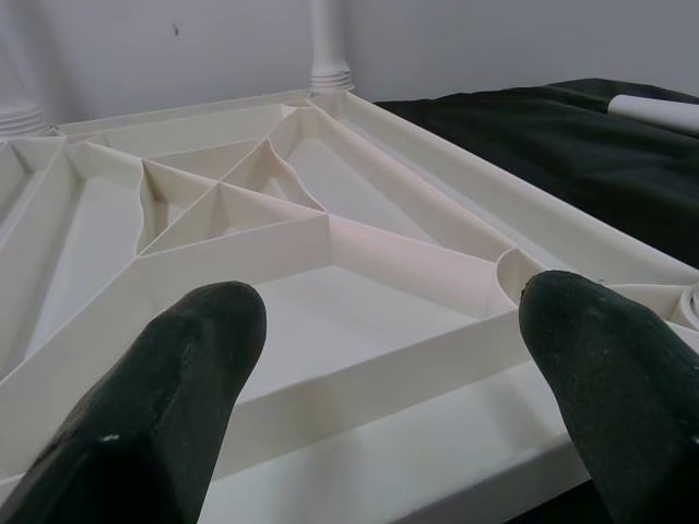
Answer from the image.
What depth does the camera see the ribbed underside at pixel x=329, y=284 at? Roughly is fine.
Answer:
~10 inches.
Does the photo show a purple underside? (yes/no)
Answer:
No.
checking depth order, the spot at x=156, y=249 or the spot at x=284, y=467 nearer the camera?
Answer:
The spot at x=284, y=467.
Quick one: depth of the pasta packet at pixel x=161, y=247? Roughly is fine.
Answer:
I can't spot any pasta packet.
